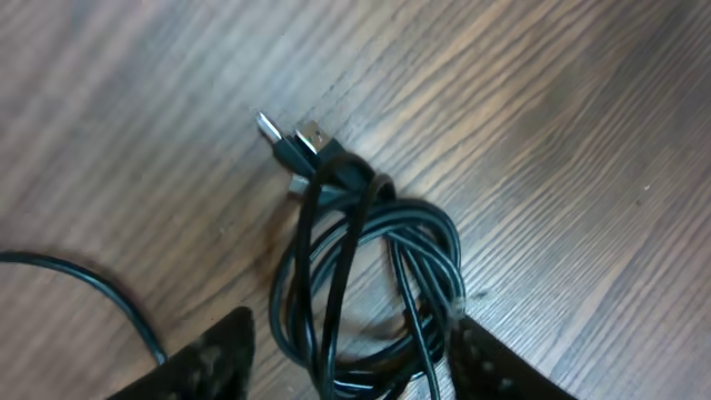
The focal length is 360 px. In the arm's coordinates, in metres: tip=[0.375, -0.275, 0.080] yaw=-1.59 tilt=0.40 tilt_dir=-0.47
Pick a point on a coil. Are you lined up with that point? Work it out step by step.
Coil: at (350, 372)
Going straight down, the gripper lands at: (324, 256)
Error right in the image ≈ 0.013 m
Error up in the image ≈ -0.063 m
Image right, in the arm's axes = (cos(yaw), sin(yaw)) = (cos(-1.59), sin(-1.59)) = (-0.019, -1.000)
Image up, in the arm's axes = (-sin(yaw), cos(yaw)) = (1.000, -0.019)
Move = error right × image right + error up × image up = 0.013 × (-0.019, -1.000) + (-0.063) × (1.000, -0.019) = (-0.063, -0.012) m
Goal = tip + move = (0.375, -0.275) + (-0.063, -0.012) = (0.312, -0.287) m
Length of the move = √((-0.063)² + (-0.012)²) = 0.064 m
Lined up (within 0.02 m)? 0.064 ≥ 0.02, so no
